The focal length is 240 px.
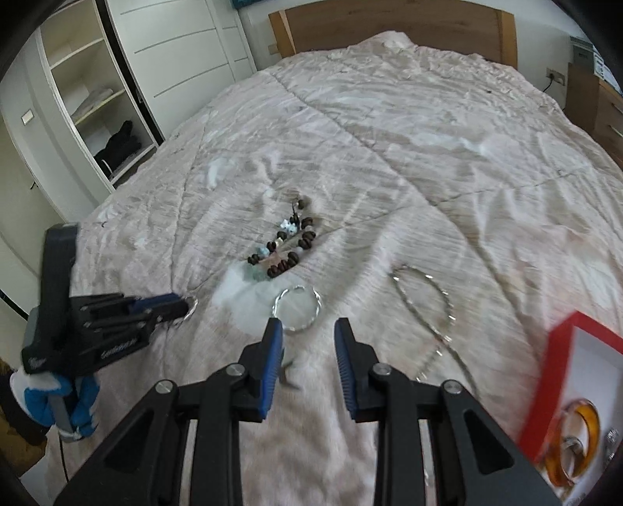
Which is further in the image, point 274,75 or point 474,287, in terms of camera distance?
point 274,75

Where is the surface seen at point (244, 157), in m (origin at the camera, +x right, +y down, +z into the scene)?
(-0.105, -0.171, 0.354)

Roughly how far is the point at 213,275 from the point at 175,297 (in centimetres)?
4.5

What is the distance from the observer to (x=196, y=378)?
14.9 centimetres

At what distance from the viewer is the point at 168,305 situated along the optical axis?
0.190 meters

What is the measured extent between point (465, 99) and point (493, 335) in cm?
60.0

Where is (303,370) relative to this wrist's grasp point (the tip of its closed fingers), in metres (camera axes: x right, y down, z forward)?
(-0.004, 0.032, 0.012)

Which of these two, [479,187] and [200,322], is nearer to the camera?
[200,322]

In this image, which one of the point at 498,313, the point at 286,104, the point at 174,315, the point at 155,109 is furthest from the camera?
the point at 155,109

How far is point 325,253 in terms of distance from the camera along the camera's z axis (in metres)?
0.197

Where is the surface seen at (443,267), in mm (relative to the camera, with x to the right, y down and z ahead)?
(102, 4, 161)

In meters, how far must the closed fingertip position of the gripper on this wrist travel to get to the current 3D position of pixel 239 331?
0.071

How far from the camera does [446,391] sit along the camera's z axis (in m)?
0.062

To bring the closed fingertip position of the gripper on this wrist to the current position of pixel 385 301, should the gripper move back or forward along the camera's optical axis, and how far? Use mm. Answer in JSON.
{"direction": "forward", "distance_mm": 31}

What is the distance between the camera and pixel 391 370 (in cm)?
7.5

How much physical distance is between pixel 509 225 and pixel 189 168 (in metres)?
0.521

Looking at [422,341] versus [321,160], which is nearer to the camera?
[422,341]

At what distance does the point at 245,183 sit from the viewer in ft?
0.984

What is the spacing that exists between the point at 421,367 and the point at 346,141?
30.1 cm

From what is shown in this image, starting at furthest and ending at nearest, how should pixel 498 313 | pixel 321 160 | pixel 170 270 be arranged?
pixel 321 160 → pixel 170 270 → pixel 498 313

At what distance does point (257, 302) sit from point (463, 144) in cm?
33.7

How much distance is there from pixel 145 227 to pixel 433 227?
15.08 inches

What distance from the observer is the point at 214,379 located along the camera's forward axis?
0.229ft

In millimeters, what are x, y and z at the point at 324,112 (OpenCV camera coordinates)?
(33, -297, 408)

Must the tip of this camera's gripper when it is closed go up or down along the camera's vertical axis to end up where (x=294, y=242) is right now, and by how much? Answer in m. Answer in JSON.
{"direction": "up", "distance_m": 0.054}

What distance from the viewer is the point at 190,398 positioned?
6.4 centimetres

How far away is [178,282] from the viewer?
0.224 metres
